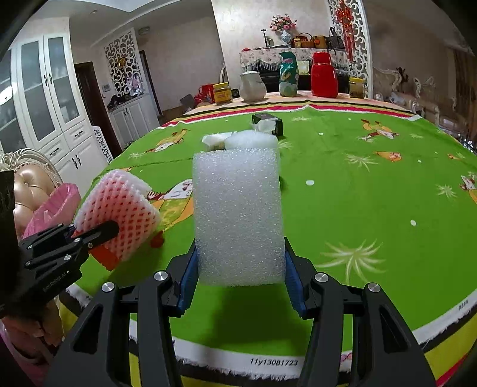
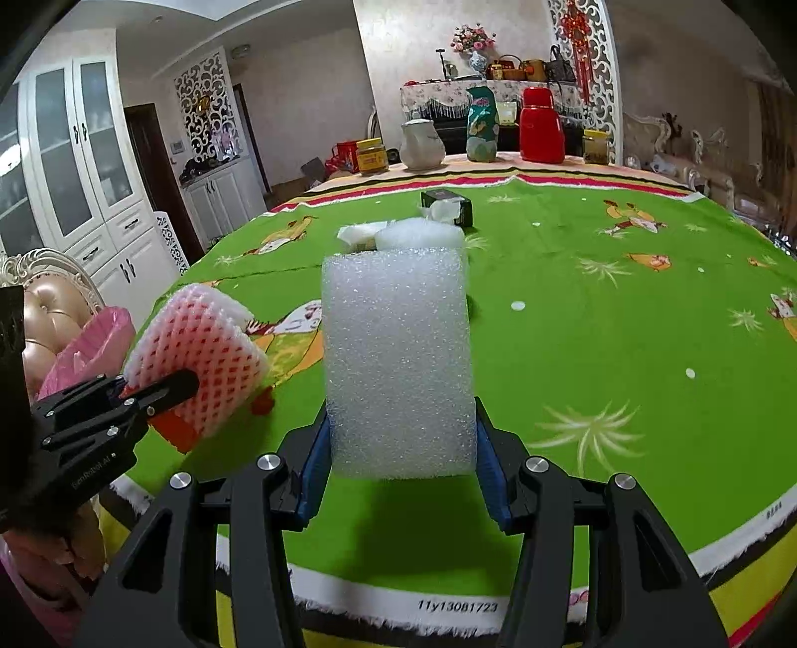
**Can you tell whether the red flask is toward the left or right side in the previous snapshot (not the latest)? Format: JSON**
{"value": "right"}

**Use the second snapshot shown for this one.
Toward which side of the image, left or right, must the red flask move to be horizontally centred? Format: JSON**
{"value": "left"}

